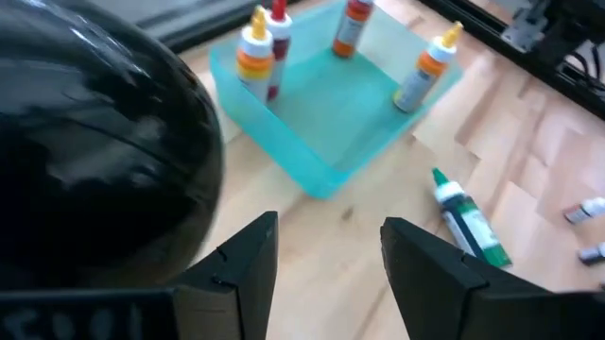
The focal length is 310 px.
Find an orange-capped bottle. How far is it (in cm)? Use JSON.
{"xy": [436, 58], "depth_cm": 34.0}
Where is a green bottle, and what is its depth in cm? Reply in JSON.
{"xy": [467, 222], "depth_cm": 30.2}
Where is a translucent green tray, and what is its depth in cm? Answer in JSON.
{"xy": [333, 121], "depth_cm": 37.1}
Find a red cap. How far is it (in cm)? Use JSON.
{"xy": [280, 15], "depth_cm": 28.5}
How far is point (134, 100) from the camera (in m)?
0.103
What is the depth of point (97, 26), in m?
0.104
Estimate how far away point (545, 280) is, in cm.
32.3
